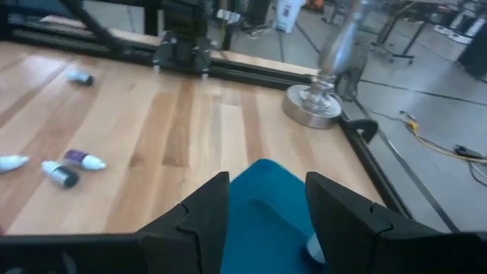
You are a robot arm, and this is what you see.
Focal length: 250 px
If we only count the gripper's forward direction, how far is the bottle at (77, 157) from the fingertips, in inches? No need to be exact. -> 7 inches along the approach axis.
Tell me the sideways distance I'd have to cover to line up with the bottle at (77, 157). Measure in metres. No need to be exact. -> It's 0.22 metres left.
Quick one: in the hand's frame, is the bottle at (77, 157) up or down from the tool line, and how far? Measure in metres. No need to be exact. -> It's 0.08 metres down.
